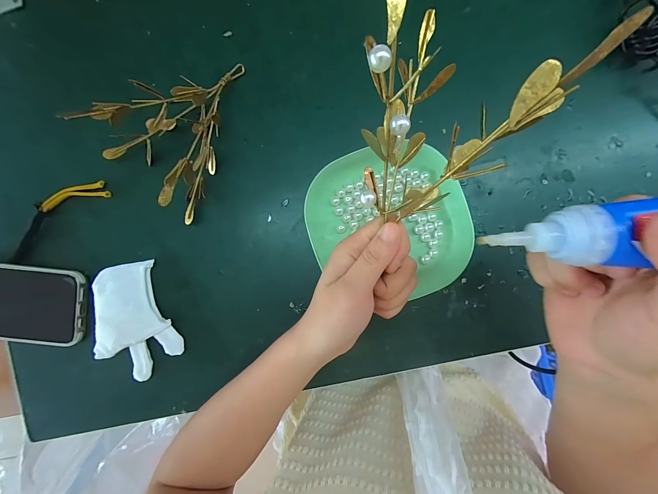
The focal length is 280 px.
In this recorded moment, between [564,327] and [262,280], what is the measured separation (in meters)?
0.25

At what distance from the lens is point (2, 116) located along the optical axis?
1.038 feet

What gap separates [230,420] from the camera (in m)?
0.24

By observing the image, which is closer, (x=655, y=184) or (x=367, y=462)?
(x=367, y=462)

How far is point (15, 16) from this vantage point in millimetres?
315

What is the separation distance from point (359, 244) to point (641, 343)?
0.507 feet

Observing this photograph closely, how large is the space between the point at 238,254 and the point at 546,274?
26.2 centimetres

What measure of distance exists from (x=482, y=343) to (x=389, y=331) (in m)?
0.09

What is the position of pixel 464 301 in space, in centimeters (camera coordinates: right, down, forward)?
(13.7, 5.5, 28.3)

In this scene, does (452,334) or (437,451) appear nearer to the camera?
(437,451)

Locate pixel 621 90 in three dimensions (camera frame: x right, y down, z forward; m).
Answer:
(0.290, -0.155, 0.276)

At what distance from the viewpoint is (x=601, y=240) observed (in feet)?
0.40

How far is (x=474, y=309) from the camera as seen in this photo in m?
0.28

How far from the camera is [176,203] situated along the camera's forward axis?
0.29 meters

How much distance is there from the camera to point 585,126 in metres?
0.27

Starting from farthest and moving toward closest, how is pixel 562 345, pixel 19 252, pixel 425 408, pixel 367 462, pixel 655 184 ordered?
pixel 19 252
pixel 655 184
pixel 425 408
pixel 367 462
pixel 562 345

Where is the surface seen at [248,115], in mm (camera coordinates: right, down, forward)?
(-85, -139, 295)

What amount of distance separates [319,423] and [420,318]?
0.14 metres

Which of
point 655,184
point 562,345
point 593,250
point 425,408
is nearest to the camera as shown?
point 593,250

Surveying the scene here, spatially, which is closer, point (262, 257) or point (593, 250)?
point (593, 250)

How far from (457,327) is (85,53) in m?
0.50

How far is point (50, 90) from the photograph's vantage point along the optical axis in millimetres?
318

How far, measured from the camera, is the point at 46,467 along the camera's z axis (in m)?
0.46
